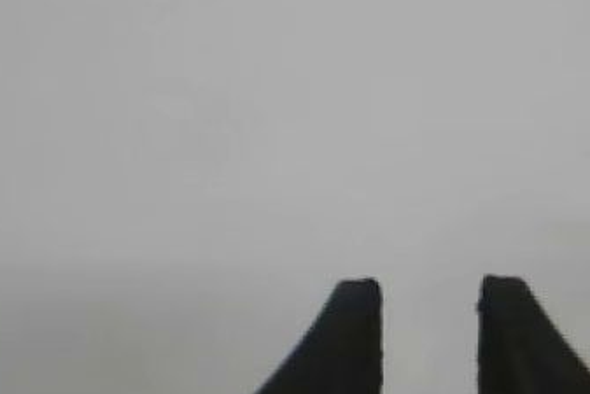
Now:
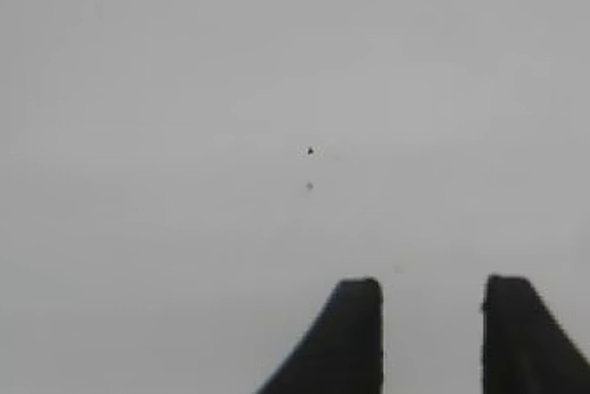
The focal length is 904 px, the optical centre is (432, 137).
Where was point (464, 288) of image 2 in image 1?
out of view
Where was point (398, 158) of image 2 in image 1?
out of view
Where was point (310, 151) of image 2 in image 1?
out of view
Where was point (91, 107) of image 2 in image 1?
out of view
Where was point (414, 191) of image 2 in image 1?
out of view
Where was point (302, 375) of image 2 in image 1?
on the gripper
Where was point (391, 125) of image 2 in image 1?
out of view
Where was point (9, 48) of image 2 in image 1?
out of view
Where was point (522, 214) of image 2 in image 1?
out of view
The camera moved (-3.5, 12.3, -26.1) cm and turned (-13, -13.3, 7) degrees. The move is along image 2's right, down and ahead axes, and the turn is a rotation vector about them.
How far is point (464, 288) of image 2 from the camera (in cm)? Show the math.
Match in image 1: out of view, so can't triangulate
Depth by eye ≈ 36.6 cm
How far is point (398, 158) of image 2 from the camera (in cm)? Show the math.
Match in image 1: out of view, so can't triangulate
Depth by eye ≈ 40.4 cm
